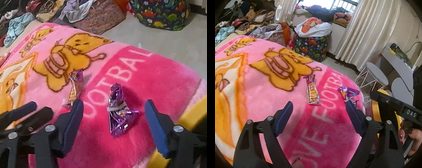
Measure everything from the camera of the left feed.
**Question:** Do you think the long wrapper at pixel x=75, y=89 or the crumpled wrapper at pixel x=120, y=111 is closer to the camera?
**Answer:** the crumpled wrapper

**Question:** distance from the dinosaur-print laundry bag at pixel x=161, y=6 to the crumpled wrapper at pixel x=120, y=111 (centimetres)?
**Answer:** 93 centimetres

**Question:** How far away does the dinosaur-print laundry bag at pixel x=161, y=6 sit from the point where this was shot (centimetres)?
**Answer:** 79 centimetres

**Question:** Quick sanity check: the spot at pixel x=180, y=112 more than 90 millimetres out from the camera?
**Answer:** yep

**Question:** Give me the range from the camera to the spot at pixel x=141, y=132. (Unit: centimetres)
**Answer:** 17 centimetres

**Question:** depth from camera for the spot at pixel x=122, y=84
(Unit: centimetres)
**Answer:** 23 centimetres

